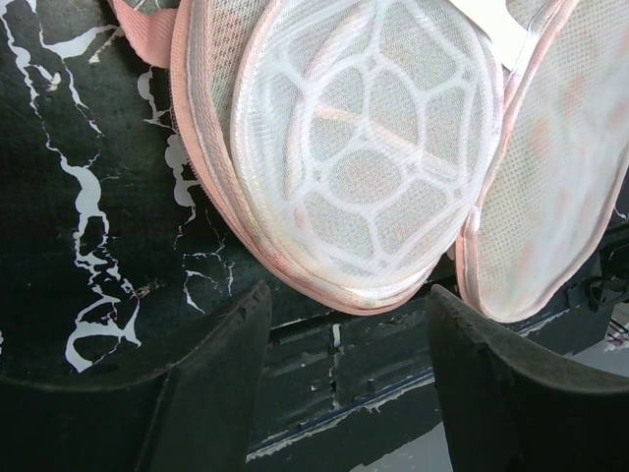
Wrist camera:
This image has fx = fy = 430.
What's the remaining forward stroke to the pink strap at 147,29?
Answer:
Around 6.2 centimeters
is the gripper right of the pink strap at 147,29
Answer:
Yep
